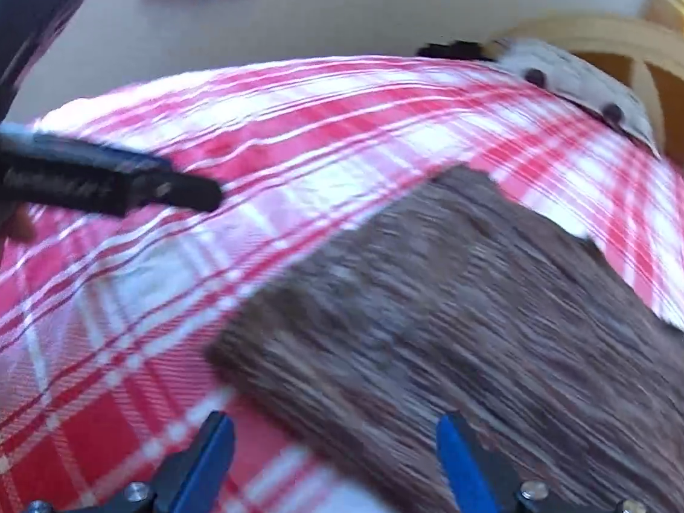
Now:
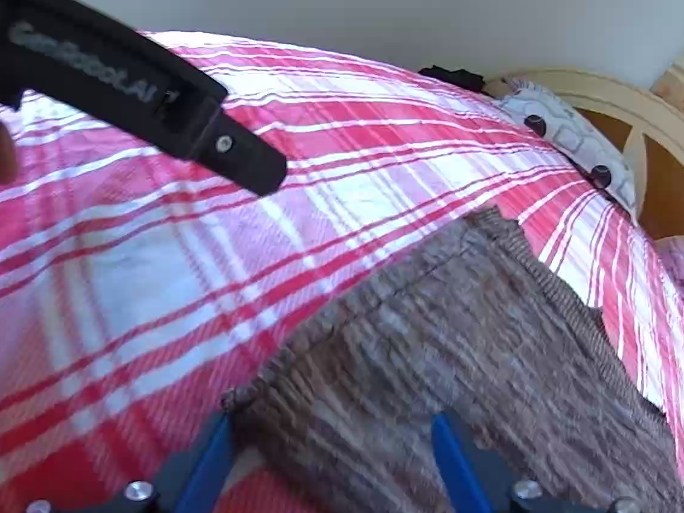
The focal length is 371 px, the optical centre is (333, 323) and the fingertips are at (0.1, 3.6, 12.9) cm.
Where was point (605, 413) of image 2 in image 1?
[600, 334]
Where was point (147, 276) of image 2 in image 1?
[153, 277]
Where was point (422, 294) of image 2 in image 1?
[374, 249]
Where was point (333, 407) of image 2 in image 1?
[286, 343]
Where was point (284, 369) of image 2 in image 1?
[240, 319]
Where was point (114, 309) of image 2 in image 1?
[131, 303]
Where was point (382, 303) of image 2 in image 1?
[331, 262]
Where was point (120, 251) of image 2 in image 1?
[133, 265]
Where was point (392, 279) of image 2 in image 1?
[345, 241]
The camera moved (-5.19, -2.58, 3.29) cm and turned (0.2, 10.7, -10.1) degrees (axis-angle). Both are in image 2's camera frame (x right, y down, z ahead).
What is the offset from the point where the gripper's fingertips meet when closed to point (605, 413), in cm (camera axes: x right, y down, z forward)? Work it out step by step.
In image 1: (600, 334)
Lens distortion: too large to triangulate
Depth ≈ 19.9 cm
Right of the camera ≈ 18.8 cm
Down from the camera ≈ 6.2 cm
Offset = (right, down, depth) − fingertips = (18.8, 6.2, 19.9) − (0.1, 3.6, 12.9) = (18.7, 2.6, 7.0) cm
If I closed now, would that point be between the fingertips? no
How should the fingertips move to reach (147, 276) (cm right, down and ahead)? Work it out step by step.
In image 1: (153, 277)
Lens distortion: too large to triangulate
Depth ≈ 13.2 cm
Right of the camera ≈ -7.3 cm
Down from the camera ≈ -1.9 cm
Offset = (right, down, depth) − fingertips = (-7.3, -1.9, 13.2) − (0.1, 3.6, 12.9) = (-7.4, -5.5, 0.3) cm
If I closed now, would that point be between the fingertips? no
